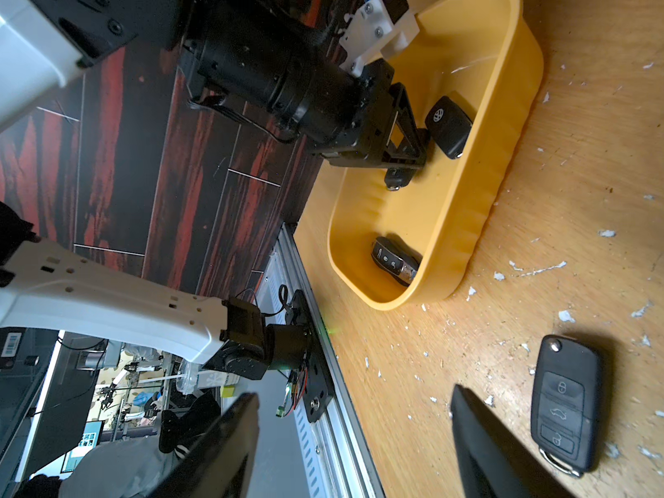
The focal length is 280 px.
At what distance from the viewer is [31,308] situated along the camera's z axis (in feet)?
0.86

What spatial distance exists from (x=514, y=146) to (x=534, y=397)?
6.65 inches

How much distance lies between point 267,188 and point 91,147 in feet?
0.99

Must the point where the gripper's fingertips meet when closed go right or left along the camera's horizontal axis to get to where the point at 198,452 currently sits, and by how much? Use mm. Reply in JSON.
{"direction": "left", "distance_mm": 39}

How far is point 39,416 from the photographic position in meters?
0.69

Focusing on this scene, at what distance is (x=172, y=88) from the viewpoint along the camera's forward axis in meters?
0.49

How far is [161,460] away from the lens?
2.08m

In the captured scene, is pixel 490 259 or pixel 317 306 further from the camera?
pixel 317 306

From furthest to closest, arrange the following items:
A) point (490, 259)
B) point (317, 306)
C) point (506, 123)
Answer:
point (317, 306), point (490, 259), point (506, 123)

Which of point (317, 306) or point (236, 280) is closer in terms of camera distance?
point (317, 306)

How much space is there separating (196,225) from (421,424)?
570mm

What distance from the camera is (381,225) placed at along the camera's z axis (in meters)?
0.35

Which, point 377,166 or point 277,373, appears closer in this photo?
point 377,166

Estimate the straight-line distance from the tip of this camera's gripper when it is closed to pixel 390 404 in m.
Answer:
0.22

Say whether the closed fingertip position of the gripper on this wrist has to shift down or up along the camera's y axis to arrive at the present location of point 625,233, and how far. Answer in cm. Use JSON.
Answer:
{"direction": "up", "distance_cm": 5.8}

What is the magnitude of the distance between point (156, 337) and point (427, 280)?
0.30 metres

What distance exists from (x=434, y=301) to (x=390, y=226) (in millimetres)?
116

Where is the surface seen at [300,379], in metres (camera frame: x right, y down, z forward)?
(-0.045, 0.184, 0.426)

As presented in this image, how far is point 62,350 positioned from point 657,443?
39.98 inches

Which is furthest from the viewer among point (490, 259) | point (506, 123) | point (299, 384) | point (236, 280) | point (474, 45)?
point (236, 280)

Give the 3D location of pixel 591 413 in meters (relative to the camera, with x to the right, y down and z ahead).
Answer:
(0.137, 0.081, 0.139)

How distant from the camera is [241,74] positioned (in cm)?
18.0

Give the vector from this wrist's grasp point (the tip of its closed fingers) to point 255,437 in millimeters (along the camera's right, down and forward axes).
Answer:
(-34, 13, 7)

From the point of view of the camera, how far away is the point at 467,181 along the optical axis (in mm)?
192

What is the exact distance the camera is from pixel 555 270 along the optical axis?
0.584 feet

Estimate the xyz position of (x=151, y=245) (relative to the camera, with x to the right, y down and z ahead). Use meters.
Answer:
(-0.385, -0.007, 0.623)

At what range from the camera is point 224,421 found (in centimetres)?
8.0
